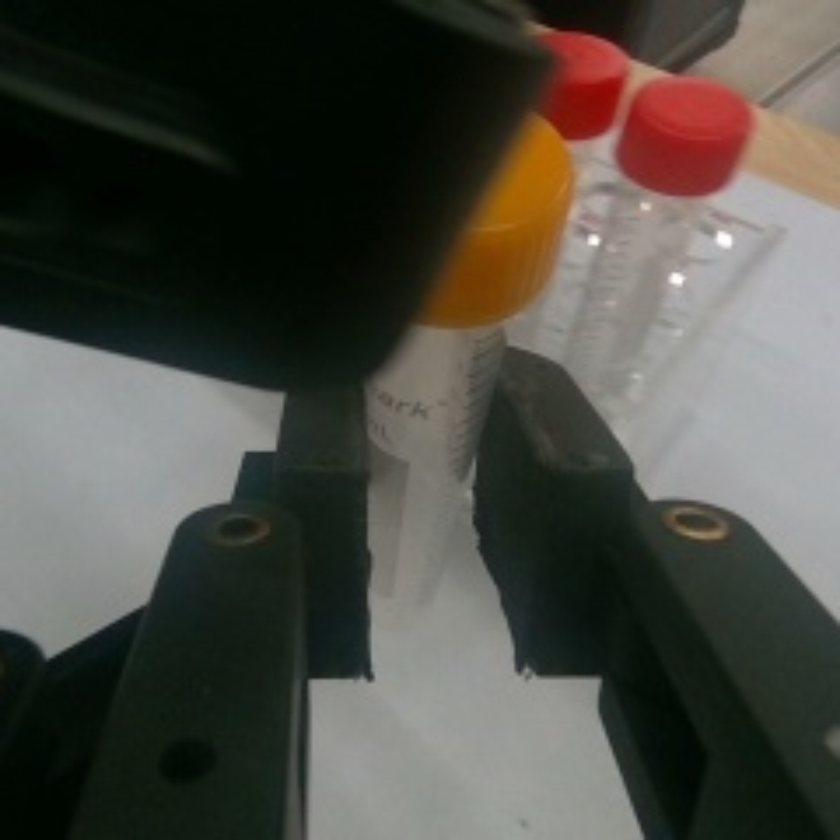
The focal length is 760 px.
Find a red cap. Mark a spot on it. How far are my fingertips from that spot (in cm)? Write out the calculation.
Where the fingertips would meet: at (426, 464), depth ≈ 11.2 cm
Red cap: at (691, 120), depth ≈ 12.4 cm
Forward = object depth - fingertip depth = 12.4 - 11.2 = 1.2 cm
Right of the fingertips ≈ 4.4 cm
Down from the fingertips ≈ -5.5 cm
Total distance = sqrt(forward^2 + right^2 + down^2) = sqrt(1.2^2 + 4.4^2 + (-5.5)^2) = 7.1 cm
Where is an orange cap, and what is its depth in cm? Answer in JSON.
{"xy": [512, 236], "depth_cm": 5.6}
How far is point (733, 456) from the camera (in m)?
0.239
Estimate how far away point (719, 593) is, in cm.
6.3
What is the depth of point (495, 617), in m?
0.204
